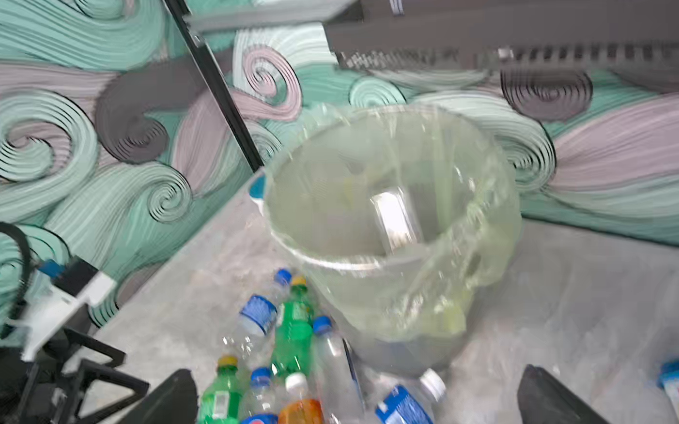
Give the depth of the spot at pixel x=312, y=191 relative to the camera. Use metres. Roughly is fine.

Roughly 0.46 metres from the viewpoint.

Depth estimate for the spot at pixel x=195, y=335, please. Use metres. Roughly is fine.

Looks like 0.64 metres.

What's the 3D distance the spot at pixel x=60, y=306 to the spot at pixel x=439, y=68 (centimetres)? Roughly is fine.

It comes to 47 centimetres.

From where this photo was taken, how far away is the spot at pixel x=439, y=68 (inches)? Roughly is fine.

It's roughly 15 inches from the lens.

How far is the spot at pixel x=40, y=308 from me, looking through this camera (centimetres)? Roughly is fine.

Roughly 34 centimetres from the viewpoint.

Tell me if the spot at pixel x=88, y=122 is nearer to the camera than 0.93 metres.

yes

